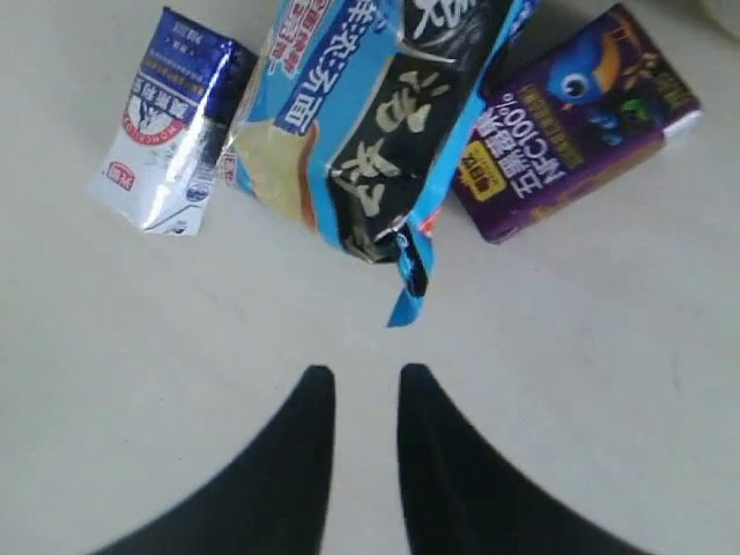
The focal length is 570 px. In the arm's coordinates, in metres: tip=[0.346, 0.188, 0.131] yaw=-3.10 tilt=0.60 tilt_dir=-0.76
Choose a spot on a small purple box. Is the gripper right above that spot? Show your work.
Small purple box: at (602, 101)
Where the gripper would land: (496, 349)
Error right in the image: about 0.043 m
Error up in the image: about 0.093 m
Image right, in the arm's axes = (cos(yaw), sin(yaw)) = (cos(-3.10), sin(-3.10)) = (-0.999, -0.042)
Image up, in the arm's axes = (-sin(yaw), cos(yaw)) = (0.042, -0.999)
Move = error right * image right + error up * image up = 0.043 * (-0.999, -0.042) + 0.093 * (0.042, -0.999) = (-0.039, -0.095) m
Target = tip + move = (0.346, 0.188) + (-0.039, -0.095) = (0.307, 0.093) m
Distance to move = sqrt((-0.039)^2 + (-0.095)^2) = 0.103 m
Lined up (within 0.02 m)? 0.103 >= 0.02, so no
